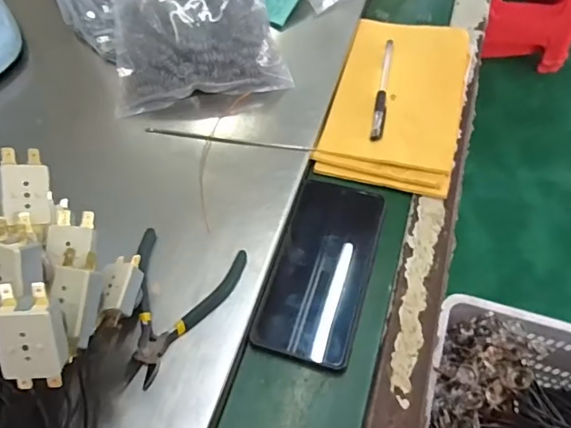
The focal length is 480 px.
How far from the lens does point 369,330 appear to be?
38.3 cm

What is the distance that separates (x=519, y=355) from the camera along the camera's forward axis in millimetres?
692

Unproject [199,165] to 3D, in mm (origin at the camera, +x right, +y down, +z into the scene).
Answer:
(-81, -46, 454)

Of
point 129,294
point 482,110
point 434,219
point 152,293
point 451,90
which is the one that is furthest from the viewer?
point 482,110

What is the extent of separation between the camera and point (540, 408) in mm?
692

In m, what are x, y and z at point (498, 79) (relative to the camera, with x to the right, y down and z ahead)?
(0.697, -0.439, 1.603)

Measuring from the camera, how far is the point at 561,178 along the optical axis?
4.557ft

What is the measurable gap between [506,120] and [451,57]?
116.3 centimetres

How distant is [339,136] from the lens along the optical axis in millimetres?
483

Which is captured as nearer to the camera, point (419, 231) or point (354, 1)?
point (419, 231)

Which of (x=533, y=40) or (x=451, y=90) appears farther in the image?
(x=533, y=40)

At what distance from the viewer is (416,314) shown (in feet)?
1.282

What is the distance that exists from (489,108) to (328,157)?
1.273 metres

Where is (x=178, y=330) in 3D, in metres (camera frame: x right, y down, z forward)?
(-0.080, 0.087, 0.360)

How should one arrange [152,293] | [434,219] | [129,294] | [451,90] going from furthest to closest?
[451,90], [434,219], [152,293], [129,294]

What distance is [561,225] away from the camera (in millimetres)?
1277

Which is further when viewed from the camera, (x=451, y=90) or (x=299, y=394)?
(x=451, y=90)

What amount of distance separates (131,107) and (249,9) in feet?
0.512

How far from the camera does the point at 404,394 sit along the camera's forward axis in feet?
1.175

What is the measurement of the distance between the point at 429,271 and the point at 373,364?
0.094m

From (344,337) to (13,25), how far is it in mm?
504

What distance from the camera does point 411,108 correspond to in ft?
1.645

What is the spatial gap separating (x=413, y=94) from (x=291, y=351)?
0.299 metres
